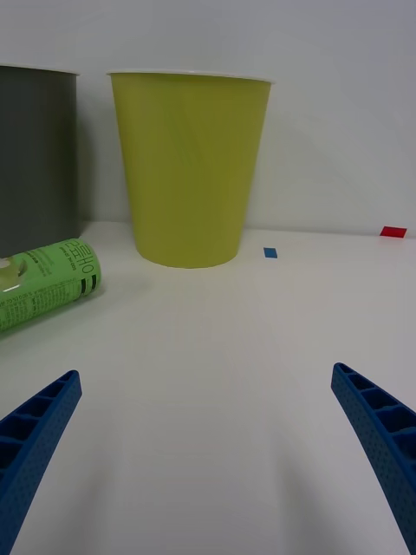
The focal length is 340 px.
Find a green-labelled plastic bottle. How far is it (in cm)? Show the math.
Location: (44, 283)
Endpoints: (36, 249), (53, 309)
Apparent size = √((53 - 36)² + (309 - 249)²) = 62 px
Actual size ≈ 6.1 cm
Distance = focal length × actual size / apparent size = 340 × 6.1 / 62 = 33.5 cm
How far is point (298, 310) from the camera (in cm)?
38.5
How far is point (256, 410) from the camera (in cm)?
25.8
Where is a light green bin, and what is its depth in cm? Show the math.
Location: (189, 165)
Endpoints: (183, 267), (190, 74)
Apparent size = √((190 - 183)² + (267 - 74)²) = 193 px
Actual size ≈ 22.6 cm
Distance = focal length × actual size / apparent size = 340 × 22.6 / 193 = 39.8 cm
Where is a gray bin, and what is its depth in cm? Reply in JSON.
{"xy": [35, 156], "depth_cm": 41.4}
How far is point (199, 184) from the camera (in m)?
0.403
